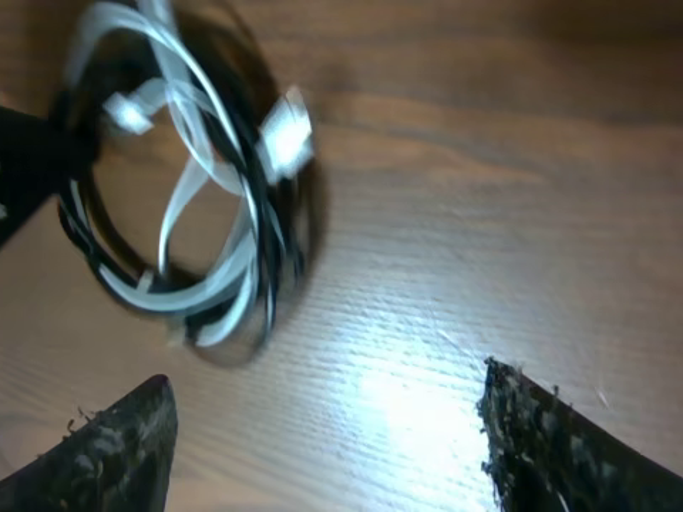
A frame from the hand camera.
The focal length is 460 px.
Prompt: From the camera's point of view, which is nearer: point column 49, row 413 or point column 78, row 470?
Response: point column 78, row 470

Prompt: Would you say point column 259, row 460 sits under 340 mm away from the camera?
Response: Yep.

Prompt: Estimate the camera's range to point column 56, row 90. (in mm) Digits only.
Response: 244

